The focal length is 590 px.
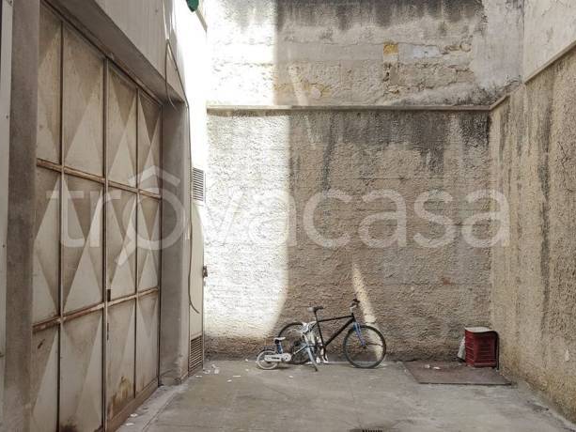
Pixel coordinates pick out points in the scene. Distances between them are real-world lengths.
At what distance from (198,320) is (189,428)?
251 cm

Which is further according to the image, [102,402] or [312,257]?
[312,257]

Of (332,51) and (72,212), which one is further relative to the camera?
(332,51)

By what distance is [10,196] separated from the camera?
2.66 metres

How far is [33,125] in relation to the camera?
286 centimetres

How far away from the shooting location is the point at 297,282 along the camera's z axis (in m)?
8.12

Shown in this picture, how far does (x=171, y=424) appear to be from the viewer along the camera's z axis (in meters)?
5.25

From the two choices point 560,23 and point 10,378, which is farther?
point 560,23

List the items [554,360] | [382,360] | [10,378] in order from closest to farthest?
[10,378]
[554,360]
[382,360]

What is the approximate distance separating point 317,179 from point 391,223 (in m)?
1.17

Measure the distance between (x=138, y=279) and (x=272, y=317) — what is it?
274cm

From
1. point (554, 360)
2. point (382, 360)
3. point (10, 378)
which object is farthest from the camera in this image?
point (382, 360)

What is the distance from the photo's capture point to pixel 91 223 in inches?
176

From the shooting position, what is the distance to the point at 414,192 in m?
8.11

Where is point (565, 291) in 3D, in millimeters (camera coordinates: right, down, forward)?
(2631, 718, 5674)

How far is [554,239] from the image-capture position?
5.92 meters

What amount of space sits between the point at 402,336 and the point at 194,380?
9.54 ft

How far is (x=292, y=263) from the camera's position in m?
8.14

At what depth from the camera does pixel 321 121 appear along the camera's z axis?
26.9 feet

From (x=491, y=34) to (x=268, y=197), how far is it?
3.83 meters

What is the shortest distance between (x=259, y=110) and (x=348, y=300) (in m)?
2.88

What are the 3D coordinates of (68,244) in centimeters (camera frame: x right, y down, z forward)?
(-150, 20, 402)

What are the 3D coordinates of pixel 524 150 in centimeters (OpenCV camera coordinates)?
(271, -75, 682)
